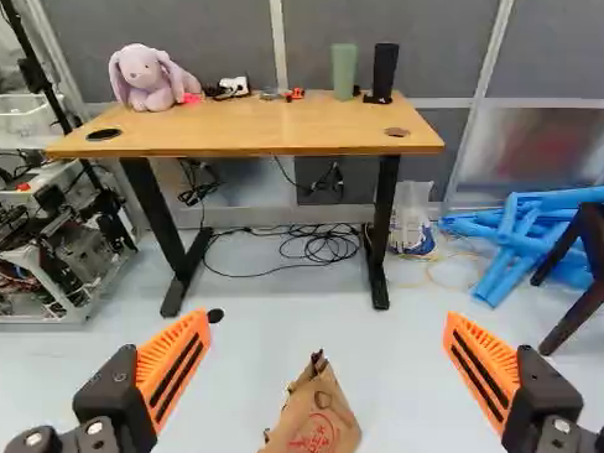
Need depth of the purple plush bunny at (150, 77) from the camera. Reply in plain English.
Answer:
As far as I can tell, the purple plush bunny at (150, 77) is 1036 millimetres from the camera.
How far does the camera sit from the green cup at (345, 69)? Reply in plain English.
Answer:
The camera depth at the green cup at (345, 69) is 1113 millimetres.
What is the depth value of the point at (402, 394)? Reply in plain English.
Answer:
Seen from the camera, the point at (402, 394) lies at a depth of 915 millimetres.
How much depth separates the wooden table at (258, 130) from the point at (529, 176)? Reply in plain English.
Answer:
Along the viewing axis, the point at (529, 176) lies beyond the wooden table at (258, 130) by 673 millimetres.
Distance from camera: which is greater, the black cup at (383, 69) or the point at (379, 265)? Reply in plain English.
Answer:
Of the two, the black cup at (383, 69) and the point at (379, 265), the farther is the point at (379, 265).
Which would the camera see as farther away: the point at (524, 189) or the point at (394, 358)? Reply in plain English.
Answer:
Of the point at (524, 189) and the point at (394, 358), the one sitting further away is the point at (524, 189).
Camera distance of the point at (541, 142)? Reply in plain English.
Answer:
The distance between the lens and the point at (541, 142) is 1489 millimetres.
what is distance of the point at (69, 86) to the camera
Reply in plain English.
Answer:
The distance from the camera to the point at (69, 86) comes out to 1327 millimetres.
